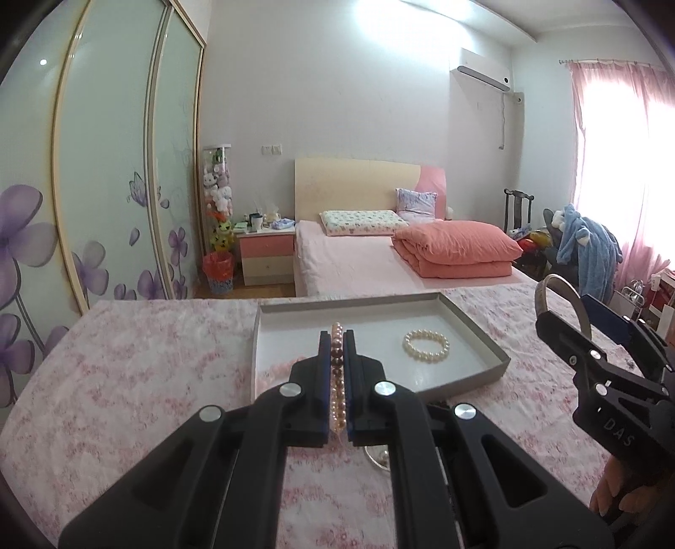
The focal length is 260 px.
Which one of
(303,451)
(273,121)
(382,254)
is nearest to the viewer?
(303,451)

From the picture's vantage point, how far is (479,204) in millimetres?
2583

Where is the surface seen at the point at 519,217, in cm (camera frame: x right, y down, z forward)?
(191.8, -60.7, 218.5)

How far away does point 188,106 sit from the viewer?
59.47 inches

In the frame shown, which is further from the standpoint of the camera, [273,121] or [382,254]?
[273,121]

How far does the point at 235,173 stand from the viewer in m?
2.024

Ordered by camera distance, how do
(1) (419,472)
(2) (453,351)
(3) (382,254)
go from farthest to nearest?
(3) (382,254)
(2) (453,351)
(1) (419,472)

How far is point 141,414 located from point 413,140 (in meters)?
2.647

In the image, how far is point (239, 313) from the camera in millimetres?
432

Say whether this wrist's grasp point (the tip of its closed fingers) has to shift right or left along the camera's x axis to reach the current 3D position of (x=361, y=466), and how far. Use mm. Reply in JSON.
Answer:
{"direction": "right", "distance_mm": 24}

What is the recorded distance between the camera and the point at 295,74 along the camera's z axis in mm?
1755

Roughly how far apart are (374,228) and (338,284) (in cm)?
83.7

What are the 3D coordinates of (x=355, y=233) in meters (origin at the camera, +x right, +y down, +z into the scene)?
(0.139, -0.312, 1.905)

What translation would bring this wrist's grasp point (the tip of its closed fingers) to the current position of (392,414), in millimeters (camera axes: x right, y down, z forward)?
(16, 5, -66)

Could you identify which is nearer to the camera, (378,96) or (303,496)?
(303,496)

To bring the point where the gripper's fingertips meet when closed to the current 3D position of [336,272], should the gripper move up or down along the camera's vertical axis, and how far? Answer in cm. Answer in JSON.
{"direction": "up", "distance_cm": 5.0}

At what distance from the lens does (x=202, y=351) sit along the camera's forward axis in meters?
0.331

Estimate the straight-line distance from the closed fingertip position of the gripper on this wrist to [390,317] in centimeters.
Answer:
31.8

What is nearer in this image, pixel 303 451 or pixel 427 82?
pixel 303 451

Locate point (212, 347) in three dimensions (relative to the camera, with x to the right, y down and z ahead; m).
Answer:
(-0.183, 0.106, 0.341)

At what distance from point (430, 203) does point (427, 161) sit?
0.452m

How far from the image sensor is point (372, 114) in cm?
202.8

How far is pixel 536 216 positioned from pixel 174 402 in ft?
10.644

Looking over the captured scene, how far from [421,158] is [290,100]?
1.350m

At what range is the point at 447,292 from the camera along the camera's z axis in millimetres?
528

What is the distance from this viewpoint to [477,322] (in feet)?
1.391

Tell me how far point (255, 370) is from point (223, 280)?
5.955 feet
